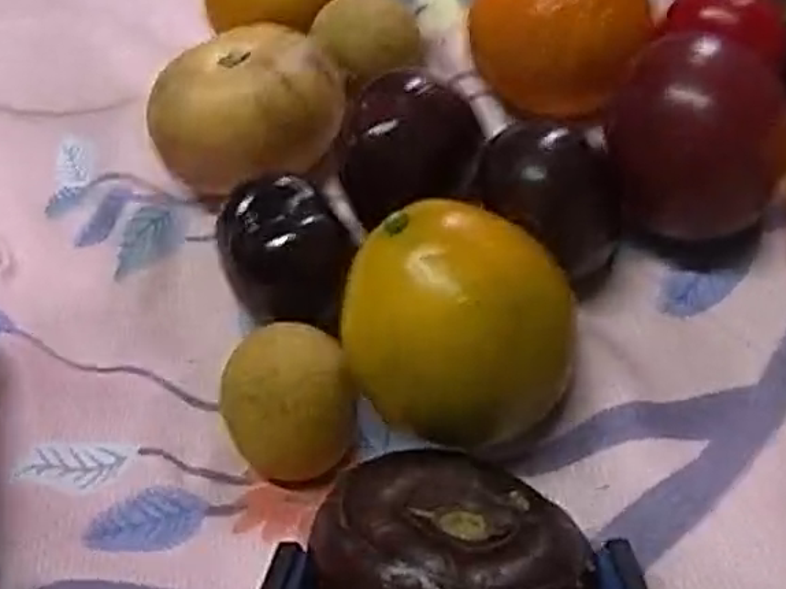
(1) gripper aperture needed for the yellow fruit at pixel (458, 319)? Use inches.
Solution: 1.5 in.
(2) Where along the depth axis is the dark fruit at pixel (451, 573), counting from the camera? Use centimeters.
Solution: 10.6 cm.
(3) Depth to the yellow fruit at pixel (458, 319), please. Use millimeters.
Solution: 122 mm.
